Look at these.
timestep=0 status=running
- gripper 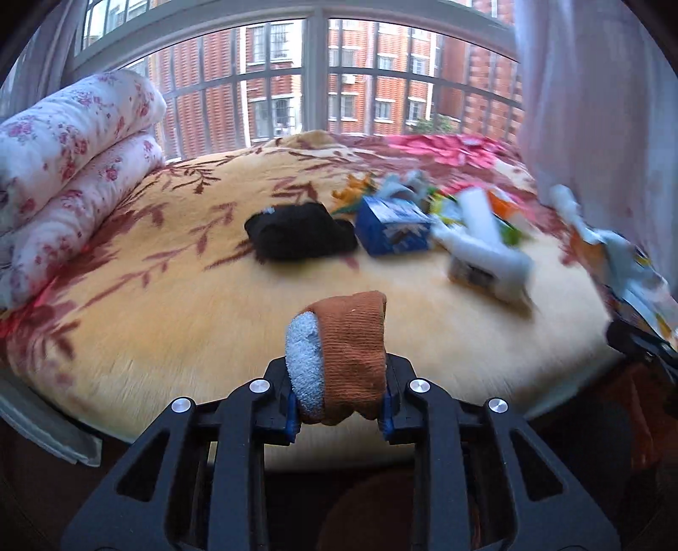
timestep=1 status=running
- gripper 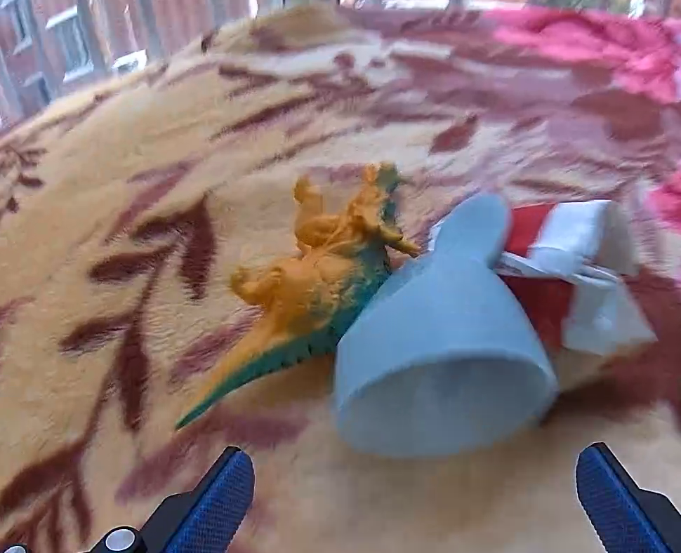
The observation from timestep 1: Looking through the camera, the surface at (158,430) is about 14.5 cm away.
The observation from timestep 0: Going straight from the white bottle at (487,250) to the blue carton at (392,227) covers 10.0 cm.
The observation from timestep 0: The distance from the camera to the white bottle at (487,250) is 19.9 cm.
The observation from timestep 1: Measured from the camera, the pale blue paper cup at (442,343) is 9.5 cm away.
